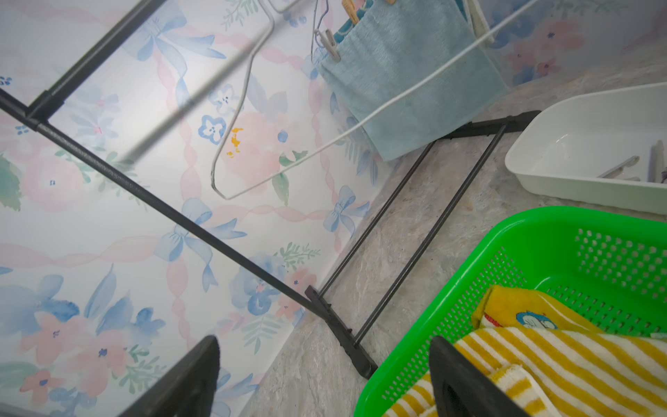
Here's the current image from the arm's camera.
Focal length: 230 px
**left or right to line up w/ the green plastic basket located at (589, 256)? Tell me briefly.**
That's right.

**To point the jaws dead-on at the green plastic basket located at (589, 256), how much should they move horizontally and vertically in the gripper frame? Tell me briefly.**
Go 30.2 cm to the right and 7.7 cm down.

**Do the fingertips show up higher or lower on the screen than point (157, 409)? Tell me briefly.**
In the photo, the fingertips appear higher than point (157, 409).

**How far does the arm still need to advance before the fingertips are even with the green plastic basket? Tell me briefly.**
It's 15.7 cm.

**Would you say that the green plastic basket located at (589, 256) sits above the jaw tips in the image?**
Yes.

